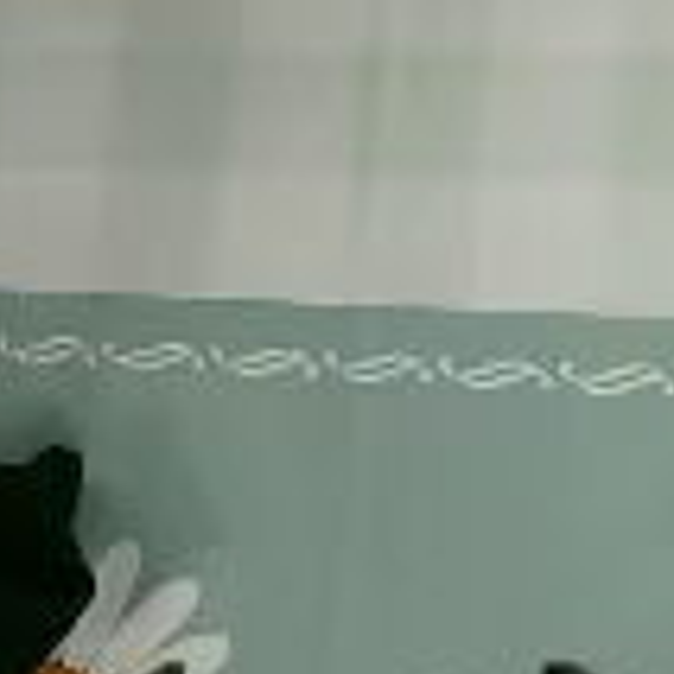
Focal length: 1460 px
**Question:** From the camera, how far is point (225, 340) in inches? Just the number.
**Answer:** 18.0

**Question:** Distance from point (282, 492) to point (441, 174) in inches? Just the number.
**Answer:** 4.3

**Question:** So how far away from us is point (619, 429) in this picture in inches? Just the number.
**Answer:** 16.8

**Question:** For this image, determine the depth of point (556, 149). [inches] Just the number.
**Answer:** 17.6

